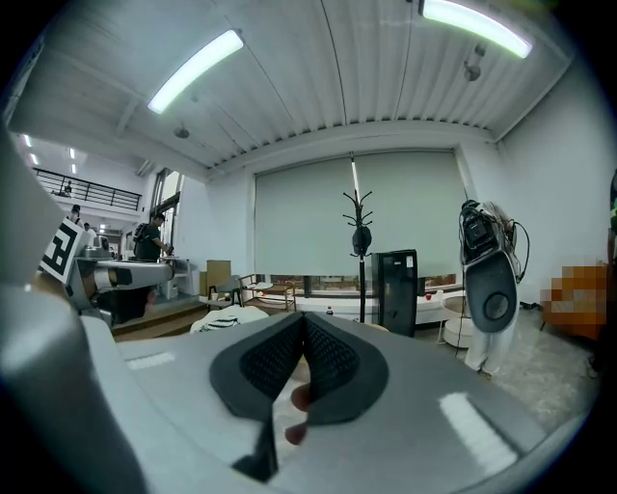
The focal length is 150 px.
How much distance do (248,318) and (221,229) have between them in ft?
5.369

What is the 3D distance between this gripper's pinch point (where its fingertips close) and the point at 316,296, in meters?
2.093

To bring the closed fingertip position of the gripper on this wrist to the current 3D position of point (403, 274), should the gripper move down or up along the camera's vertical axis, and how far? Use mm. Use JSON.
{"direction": "down", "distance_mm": 254}

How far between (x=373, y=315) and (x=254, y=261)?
1877mm

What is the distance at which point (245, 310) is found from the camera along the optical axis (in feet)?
5.013

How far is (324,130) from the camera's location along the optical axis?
5.787 feet

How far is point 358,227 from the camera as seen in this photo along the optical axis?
1.412 metres

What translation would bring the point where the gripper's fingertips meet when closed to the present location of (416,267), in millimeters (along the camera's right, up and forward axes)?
(1020, -193, 1037)

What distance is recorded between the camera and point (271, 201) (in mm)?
2262

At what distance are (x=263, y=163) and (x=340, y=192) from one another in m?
1.344

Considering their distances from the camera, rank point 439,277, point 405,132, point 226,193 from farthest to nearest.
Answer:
point 226,193
point 439,277
point 405,132

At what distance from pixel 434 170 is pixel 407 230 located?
0.999m

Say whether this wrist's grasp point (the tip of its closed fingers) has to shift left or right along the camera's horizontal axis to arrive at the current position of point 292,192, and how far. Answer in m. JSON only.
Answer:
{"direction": "left", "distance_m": 0.208}

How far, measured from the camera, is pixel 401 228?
5.504 ft

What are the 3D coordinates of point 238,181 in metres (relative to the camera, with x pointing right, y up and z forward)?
(-1.168, 1.016, 2.275)

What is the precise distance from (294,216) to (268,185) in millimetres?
736

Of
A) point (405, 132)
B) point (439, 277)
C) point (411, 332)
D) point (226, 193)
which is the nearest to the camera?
point (411, 332)

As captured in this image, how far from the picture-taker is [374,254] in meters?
1.420

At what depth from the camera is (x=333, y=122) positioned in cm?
164.6

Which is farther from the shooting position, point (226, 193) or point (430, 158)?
point (226, 193)

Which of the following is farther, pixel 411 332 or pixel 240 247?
pixel 240 247

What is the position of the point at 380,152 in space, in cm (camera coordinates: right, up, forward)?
(106.1, 126.9, 178.4)

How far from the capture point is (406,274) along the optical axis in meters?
1.168

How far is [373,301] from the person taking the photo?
1517mm

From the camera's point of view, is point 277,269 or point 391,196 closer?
point 391,196

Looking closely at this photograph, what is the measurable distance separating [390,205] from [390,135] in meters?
0.974

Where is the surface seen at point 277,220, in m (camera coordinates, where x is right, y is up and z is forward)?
(-0.456, 0.318, 2.215)
